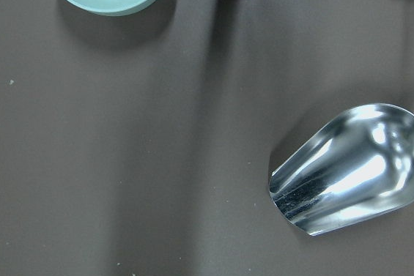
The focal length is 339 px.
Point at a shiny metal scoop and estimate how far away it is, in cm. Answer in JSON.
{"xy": [345, 170], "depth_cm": 31.9}
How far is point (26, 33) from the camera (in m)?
0.38
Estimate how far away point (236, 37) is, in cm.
36.0
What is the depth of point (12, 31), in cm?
38.4
